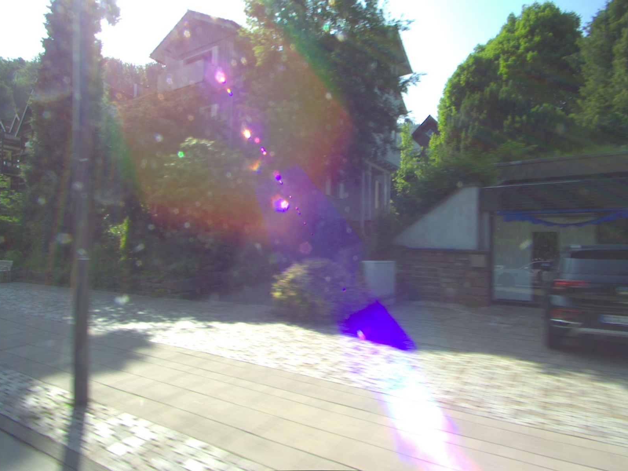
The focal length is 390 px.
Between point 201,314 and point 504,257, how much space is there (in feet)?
29.0

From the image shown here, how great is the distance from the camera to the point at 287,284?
24.8 ft

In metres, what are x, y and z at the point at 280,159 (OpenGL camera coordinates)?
(-1.34, 2.89, -15.37)

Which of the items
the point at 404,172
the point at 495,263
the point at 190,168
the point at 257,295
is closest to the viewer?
the point at 257,295

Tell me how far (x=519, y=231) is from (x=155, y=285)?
1072 centimetres

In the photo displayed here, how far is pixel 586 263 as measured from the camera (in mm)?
5292

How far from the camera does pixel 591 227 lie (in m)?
10.4

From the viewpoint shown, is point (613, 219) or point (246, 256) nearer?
point (613, 219)

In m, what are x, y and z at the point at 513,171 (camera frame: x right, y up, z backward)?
(6.74, 2.08, -13.07)

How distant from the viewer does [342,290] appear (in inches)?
312

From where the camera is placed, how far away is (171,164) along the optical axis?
11.9 m

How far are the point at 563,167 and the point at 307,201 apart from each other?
35.8 feet

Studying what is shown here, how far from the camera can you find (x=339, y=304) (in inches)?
299

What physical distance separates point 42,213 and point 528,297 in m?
20.3

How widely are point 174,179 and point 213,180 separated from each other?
1278 millimetres

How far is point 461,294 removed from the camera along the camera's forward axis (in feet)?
33.9

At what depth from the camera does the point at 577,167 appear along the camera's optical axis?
1209 centimetres

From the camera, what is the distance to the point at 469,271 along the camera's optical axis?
10.2 metres

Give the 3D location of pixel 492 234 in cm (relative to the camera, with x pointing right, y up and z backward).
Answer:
(485, 2, -1046)

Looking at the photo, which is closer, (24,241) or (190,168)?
(190,168)

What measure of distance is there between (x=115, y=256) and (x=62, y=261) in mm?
2716

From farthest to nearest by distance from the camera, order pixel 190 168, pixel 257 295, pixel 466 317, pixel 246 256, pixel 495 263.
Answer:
1. pixel 246 256
2. pixel 190 168
3. pixel 495 263
4. pixel 257 295
5. pixel 466 317

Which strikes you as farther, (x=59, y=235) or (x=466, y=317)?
(x=59, y=235)
